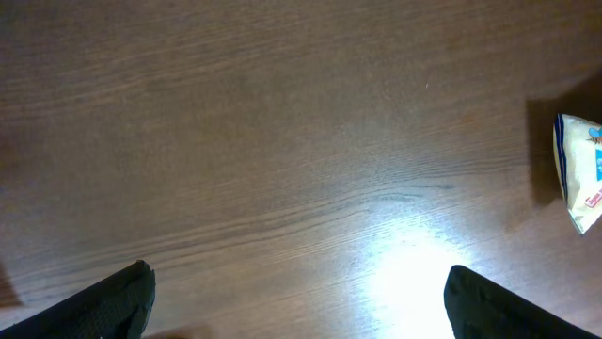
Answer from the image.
gripper tip distance to the bag @ (578, 133):
364mm
